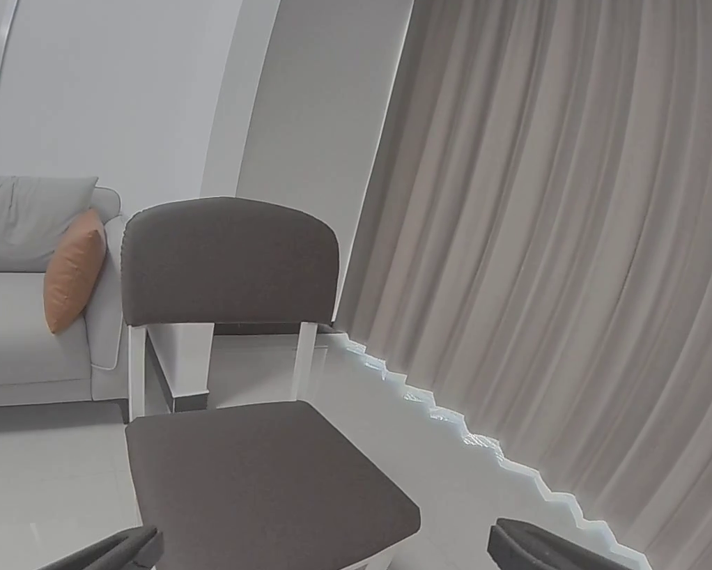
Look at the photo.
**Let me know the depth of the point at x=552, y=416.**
1.38 m

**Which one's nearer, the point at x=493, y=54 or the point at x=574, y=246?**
the point at x=574, y=246

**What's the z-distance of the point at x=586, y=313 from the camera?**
1.32 m

